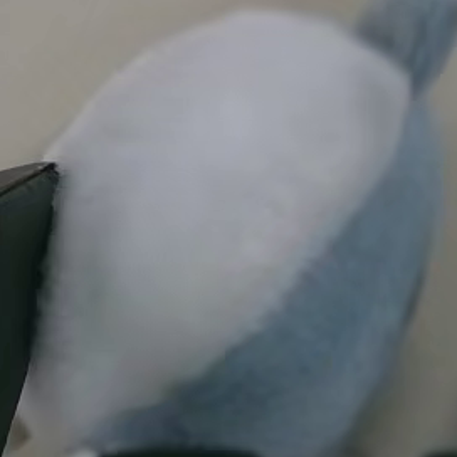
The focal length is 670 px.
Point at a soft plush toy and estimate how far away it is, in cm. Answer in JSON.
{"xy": [249, 202], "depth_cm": 9.0}
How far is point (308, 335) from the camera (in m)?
0.088
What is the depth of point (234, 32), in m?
0.112
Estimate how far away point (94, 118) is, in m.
0.105
